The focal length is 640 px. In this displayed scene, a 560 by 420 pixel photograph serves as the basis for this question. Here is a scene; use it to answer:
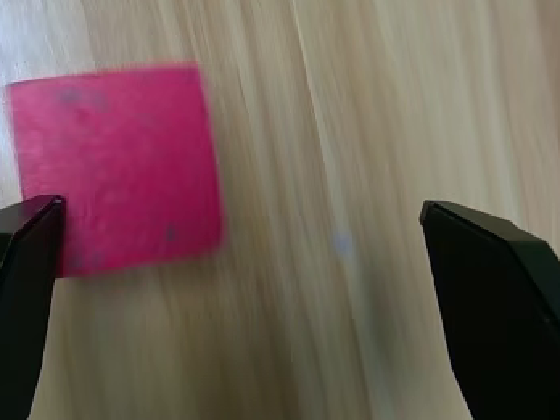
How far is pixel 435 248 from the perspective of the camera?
0.424 ft

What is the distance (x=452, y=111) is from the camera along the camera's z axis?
0.649 feet

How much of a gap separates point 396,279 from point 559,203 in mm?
60

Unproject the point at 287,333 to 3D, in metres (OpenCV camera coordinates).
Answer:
(0.001, 0.034, 0.180)

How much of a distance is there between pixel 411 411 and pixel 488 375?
0.089 meters

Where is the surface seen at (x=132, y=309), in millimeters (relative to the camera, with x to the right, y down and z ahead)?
(-39, 26, 165)

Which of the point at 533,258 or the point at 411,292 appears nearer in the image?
the point at 533,258

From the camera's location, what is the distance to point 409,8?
194 millimetres

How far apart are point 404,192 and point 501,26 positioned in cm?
6.1

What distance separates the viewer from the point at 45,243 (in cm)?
11.0

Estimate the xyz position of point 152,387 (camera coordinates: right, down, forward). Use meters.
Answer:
(-0.034, 0.047, 0.166)

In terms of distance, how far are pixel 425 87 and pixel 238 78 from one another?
5.8cm

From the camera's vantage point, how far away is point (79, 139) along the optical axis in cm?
12.6

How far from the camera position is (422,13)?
0.195 m

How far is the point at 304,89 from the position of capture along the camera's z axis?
0.597ft

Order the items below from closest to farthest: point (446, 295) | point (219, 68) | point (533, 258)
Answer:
point (533, 258)
point (446, 295)
point (219, 68)

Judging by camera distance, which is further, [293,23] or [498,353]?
[293,23]

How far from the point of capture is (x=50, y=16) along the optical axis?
0.157m

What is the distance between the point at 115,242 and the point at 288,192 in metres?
0.064

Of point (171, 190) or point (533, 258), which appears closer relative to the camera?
point (533, 258)

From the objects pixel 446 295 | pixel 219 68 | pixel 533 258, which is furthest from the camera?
pixel 219 68

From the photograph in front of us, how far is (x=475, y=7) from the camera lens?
0.660ft
